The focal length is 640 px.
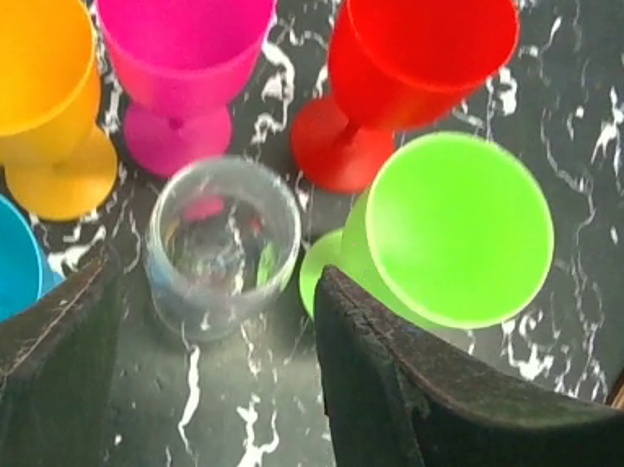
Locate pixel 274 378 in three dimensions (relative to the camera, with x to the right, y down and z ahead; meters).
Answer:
(-0.025, 0.092, 0.415)

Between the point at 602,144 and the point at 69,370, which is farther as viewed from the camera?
the point at 602,144

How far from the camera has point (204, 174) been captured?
25.5 centimetres

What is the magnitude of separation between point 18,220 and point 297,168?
9.17 inches

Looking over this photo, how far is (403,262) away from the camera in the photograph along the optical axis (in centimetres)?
32.6

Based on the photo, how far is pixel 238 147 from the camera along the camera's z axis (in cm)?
44.3

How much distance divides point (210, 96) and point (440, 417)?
0.26m

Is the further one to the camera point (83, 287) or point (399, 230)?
point (399, 230)

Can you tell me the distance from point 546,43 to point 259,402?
0.35 m

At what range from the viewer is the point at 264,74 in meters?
0.46

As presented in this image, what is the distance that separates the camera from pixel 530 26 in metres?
0.52

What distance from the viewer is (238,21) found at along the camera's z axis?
1.062 feet

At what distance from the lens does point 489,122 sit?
0.49 m

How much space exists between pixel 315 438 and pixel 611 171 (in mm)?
292

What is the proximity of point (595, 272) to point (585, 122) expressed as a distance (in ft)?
0.37

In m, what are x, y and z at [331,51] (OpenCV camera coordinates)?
(0.010, -0.095, 0.332)

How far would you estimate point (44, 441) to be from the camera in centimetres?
8.7

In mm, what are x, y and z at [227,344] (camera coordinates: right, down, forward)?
(-55, 71, 413)

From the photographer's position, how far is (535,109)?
49.9 cm

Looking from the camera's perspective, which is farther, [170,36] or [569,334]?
[569,334]

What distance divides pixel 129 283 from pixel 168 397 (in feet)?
0.25

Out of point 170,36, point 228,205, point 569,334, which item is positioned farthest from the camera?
point 569,334

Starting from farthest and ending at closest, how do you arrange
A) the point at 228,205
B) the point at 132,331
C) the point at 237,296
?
the point at 132,331
the point at 228,205
the point at 237,296
